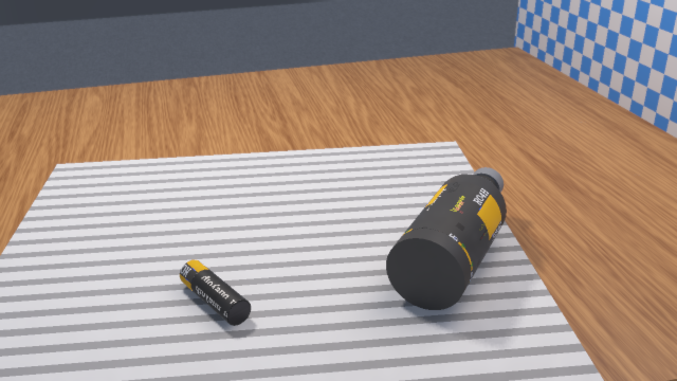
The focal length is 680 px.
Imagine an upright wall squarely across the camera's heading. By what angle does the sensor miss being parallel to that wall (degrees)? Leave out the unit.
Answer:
28
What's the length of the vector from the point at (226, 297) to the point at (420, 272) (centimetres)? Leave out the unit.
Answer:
14
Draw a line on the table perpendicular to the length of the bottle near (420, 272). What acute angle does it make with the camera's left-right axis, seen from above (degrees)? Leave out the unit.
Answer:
28
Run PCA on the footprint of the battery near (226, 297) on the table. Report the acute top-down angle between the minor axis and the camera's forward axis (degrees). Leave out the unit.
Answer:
50
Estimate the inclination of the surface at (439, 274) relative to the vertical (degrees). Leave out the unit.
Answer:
0
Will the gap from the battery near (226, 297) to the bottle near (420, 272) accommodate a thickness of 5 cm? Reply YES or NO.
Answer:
YES
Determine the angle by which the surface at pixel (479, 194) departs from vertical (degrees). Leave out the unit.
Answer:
65
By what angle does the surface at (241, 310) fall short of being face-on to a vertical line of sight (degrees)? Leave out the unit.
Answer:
90
